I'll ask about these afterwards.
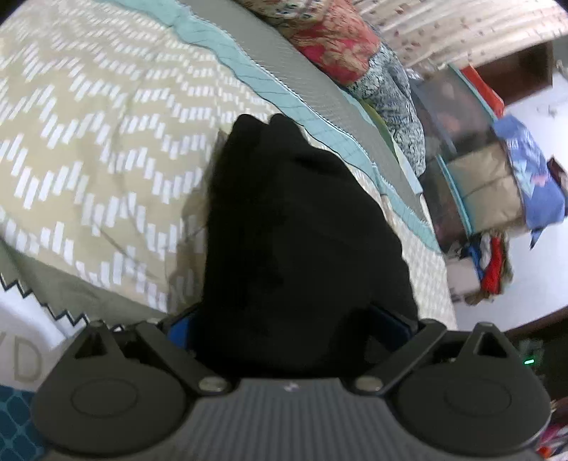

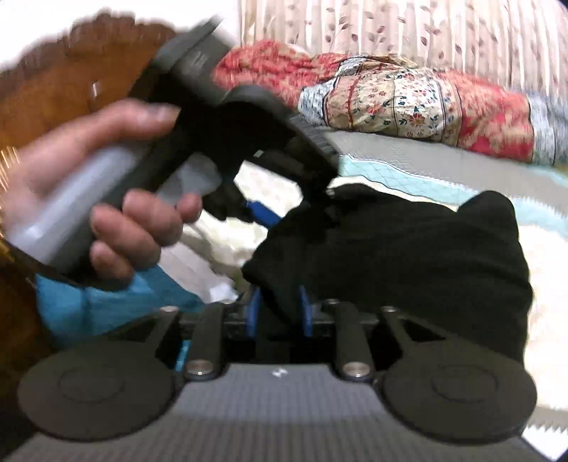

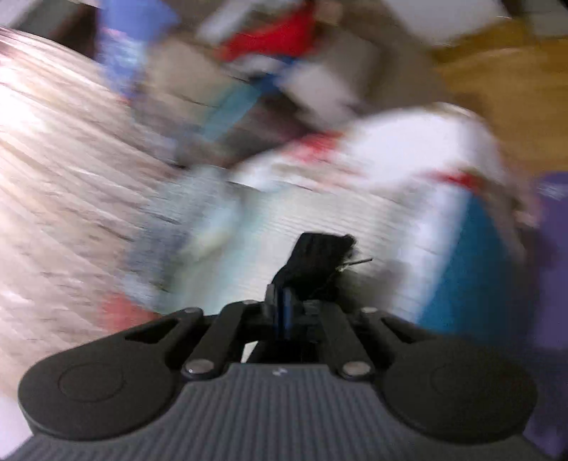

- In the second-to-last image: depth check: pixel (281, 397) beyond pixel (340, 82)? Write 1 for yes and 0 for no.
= 0
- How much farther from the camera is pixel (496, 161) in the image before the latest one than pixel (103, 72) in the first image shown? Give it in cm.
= 36.2
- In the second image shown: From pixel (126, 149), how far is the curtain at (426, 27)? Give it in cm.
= 135.0
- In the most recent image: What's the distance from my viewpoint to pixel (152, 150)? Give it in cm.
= 135.4
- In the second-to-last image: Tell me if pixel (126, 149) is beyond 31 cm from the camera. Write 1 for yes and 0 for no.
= 0
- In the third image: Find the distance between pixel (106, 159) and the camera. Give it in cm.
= 122.7
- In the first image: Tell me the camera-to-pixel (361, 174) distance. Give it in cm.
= 41.3
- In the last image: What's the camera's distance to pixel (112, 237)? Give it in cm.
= 128.3
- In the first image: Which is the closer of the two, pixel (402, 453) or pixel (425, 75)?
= pixel (402, 453)
